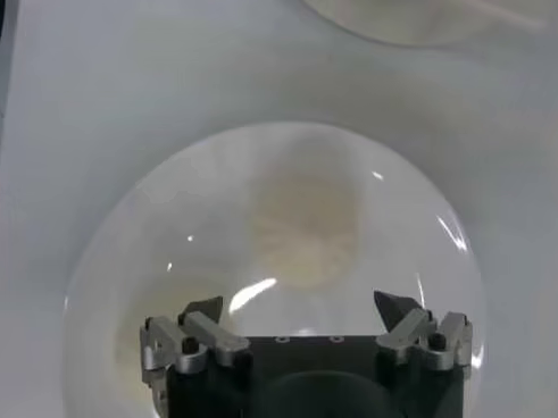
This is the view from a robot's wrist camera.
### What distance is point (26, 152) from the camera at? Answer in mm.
251mm

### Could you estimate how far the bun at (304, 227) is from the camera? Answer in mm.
282mm

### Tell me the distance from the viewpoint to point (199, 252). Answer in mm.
268mm

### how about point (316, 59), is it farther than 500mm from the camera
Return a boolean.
False

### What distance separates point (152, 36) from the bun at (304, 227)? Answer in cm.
17.4cm

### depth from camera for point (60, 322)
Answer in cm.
25.5cm

